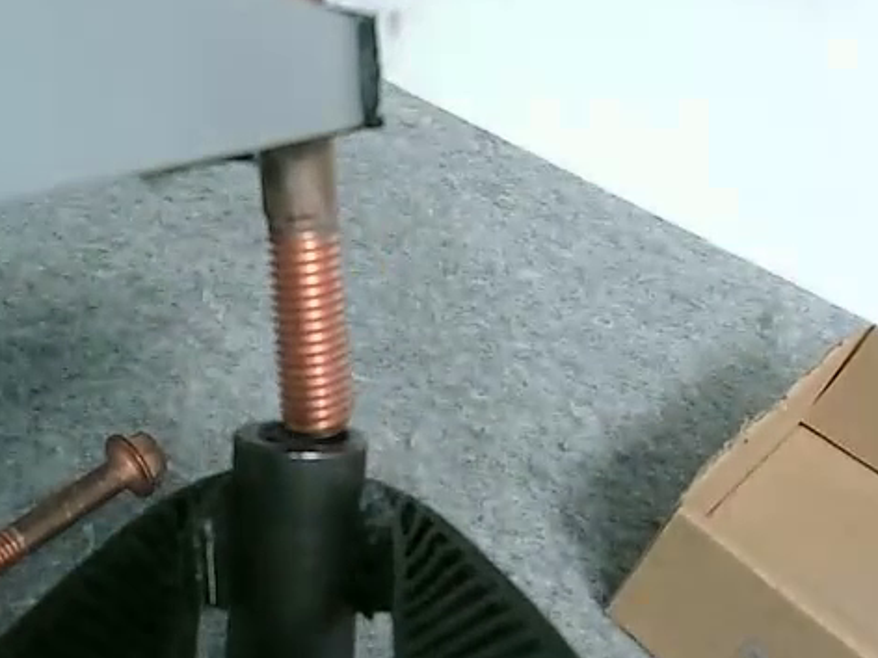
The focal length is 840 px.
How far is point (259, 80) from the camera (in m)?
0.09
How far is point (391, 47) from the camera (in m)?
0.53
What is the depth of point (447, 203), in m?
0.43
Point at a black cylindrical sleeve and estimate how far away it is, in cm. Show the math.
Location: (289, 541)
Opposite edges: (229, 560), (349, 568)
Size in the image = √((349 - 229)² + (568 - 560)²) = 120 px
Real size ≈ 1.7 cm
Distance from the camera = focal length · real size / size in the image = 840 · 1.7 / 120 = 11.9 cm
